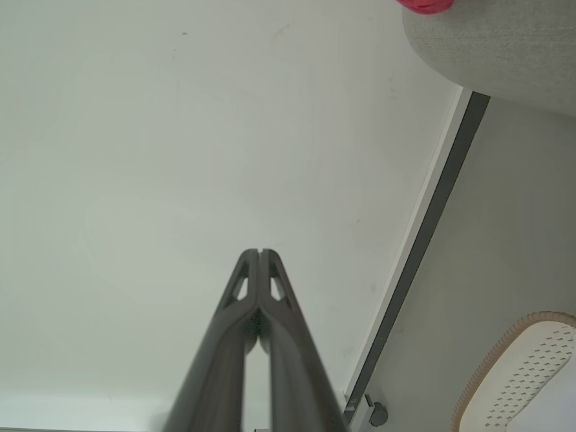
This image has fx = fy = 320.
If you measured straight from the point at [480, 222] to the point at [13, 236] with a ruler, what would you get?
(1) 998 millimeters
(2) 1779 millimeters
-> 1
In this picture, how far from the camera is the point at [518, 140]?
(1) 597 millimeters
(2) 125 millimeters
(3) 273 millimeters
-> 1
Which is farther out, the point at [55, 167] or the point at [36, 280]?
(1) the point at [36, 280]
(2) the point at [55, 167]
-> 1
